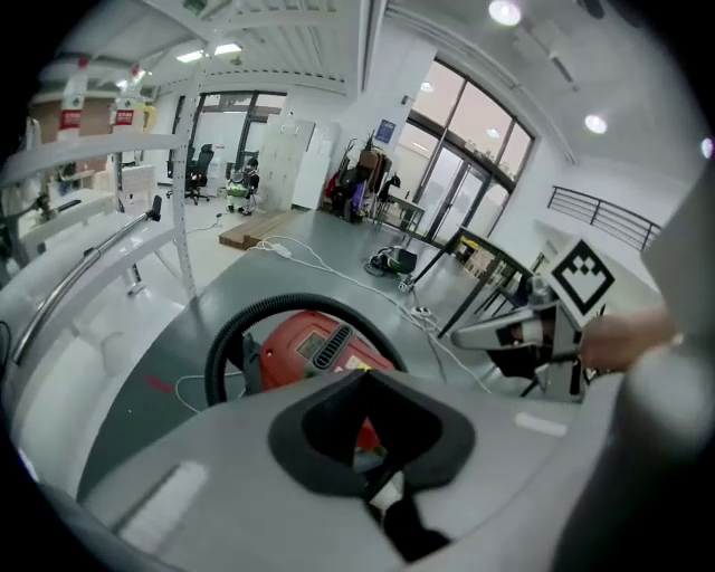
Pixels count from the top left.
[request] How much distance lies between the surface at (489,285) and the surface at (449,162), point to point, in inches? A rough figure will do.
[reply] 119 in
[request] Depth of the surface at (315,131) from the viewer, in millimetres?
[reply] 2366 mm
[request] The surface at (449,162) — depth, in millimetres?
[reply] 3217 mm
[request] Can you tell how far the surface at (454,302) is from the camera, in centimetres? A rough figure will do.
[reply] 178 cm
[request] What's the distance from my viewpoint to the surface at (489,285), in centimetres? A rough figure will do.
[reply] 326 cm
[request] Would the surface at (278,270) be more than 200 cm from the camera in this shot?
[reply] No
